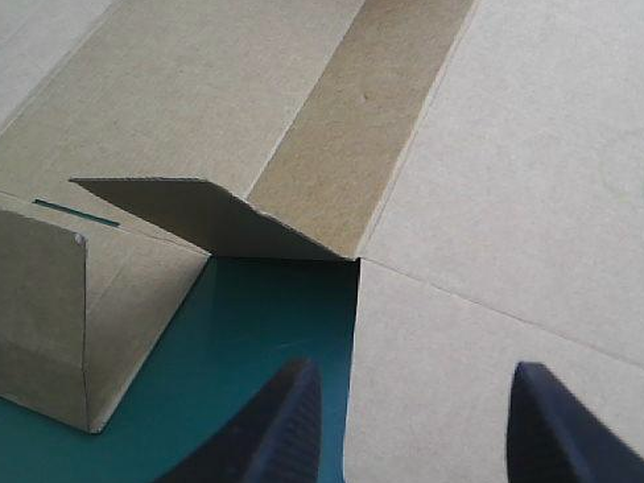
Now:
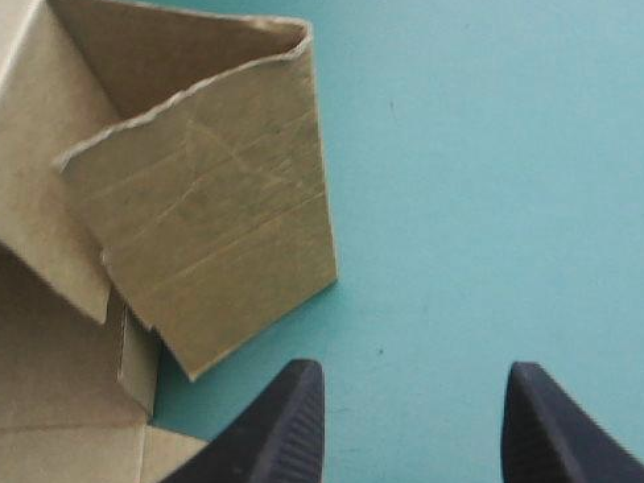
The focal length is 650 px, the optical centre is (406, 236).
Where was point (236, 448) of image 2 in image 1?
on the gripper
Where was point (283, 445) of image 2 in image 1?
on the gripper
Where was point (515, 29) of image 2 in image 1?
out of view
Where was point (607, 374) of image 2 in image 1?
out of view
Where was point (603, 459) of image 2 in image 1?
on the gripper
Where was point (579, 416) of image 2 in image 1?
on the gripper
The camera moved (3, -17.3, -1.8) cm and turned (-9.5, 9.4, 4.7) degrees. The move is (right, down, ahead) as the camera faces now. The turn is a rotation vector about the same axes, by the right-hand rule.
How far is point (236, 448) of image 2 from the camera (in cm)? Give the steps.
Same point in image 1: it moves with the camera, so can't triangulate
Depth by eye: about 8.6 cm
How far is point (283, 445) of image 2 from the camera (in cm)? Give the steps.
Same point in image 1: it moves with the camera, so can't triangulate
Depth by eye: about 8.9 cm
